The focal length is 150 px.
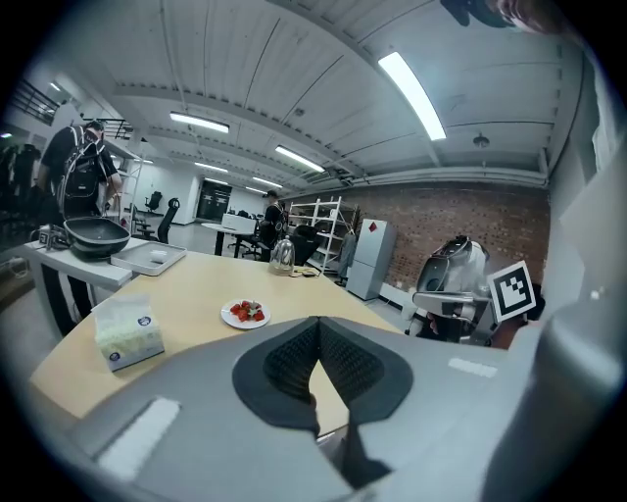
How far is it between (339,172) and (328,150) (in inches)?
40.15

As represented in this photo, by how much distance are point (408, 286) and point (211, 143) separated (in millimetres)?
5864

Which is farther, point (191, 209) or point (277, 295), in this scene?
point (191, 209)

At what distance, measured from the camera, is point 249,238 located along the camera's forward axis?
3.301 metres

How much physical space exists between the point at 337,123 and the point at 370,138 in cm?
65.1

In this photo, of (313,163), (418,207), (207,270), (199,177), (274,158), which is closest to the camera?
(207,270)

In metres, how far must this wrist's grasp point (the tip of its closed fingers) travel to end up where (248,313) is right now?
0.385

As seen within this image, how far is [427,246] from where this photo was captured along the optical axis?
2.325 meters

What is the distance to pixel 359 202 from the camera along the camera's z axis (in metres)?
3.678

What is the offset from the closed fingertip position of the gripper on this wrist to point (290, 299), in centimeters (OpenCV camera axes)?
(-11.3, 17.1, 49.8)

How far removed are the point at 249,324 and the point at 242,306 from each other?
69 millimetres

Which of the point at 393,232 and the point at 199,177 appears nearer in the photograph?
the point at 393,232

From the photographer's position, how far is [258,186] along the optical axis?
16.802 feet

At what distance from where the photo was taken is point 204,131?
8.423ft

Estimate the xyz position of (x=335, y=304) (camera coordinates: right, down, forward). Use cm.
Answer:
(9.5, 26.6, 65.6)

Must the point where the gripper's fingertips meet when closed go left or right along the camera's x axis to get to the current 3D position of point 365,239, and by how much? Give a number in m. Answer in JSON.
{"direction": "right", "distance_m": 0.956}

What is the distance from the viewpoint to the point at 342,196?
417.7 centimetres

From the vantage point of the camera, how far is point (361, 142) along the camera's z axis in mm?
2362

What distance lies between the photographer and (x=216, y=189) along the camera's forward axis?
4.565 metres

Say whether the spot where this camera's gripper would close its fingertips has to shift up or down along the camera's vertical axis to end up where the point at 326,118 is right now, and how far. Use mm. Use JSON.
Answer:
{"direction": "up", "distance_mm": 2125}

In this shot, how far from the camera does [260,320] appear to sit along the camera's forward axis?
1.312ft

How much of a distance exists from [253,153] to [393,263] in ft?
15.244

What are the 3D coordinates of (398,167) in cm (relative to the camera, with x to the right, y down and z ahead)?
(184.0, -177.2, 279.4)

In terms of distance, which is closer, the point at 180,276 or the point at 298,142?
the point at 180,276

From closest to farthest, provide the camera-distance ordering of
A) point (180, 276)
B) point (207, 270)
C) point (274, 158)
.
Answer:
1. point (180, 276)
2. point (207, 270)
3. point (274, 158)

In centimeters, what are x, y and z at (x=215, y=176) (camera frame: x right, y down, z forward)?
(-357.9, -251.5, 442.1)

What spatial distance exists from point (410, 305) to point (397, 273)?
2.284ft
